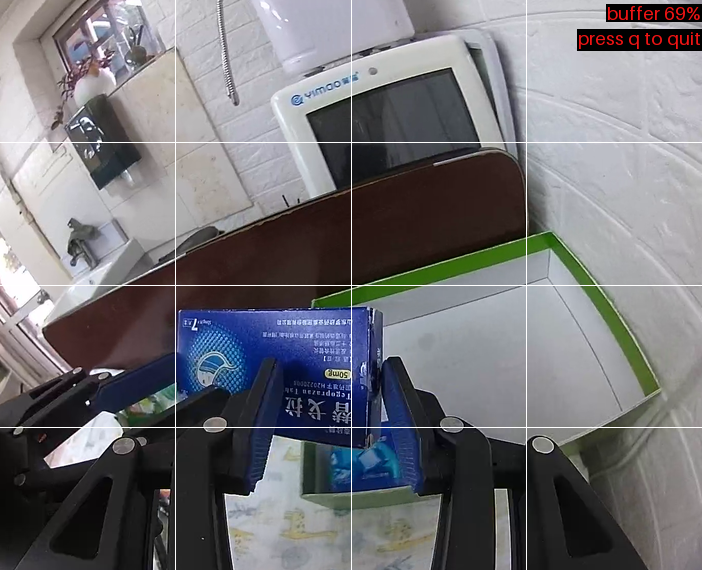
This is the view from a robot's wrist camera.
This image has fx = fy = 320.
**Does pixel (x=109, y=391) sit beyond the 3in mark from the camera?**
Yes.

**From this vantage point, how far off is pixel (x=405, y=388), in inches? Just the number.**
4

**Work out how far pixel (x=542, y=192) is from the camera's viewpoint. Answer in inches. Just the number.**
11

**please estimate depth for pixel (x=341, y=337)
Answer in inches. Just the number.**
4

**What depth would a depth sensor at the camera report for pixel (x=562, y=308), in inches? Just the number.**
11

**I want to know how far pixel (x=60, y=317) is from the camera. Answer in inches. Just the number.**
15

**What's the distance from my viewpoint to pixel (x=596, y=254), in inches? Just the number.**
8

